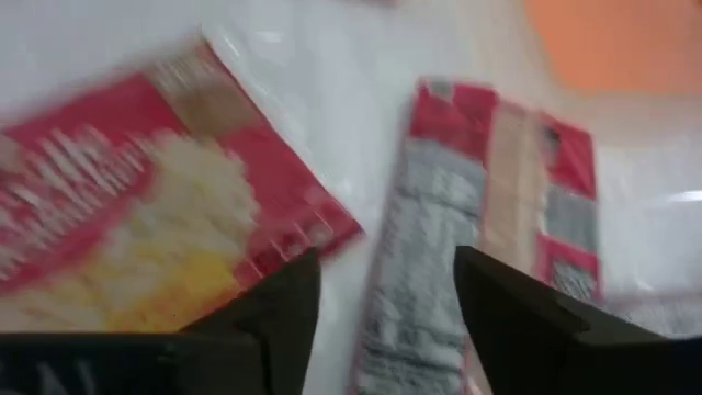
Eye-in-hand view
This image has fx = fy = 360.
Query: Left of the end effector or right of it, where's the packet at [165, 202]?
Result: left
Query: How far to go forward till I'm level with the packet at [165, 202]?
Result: roughly 0.011 m
